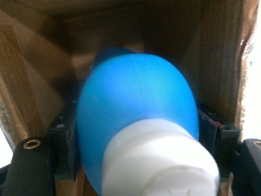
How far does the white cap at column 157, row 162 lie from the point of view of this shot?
0.050 m.
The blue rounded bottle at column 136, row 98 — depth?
0.071 m.
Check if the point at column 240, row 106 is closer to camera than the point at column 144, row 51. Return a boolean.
True
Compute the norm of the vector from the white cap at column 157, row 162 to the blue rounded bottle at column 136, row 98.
0.028 m.
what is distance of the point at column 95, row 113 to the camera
0.073 m.
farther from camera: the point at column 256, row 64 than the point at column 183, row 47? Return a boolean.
True
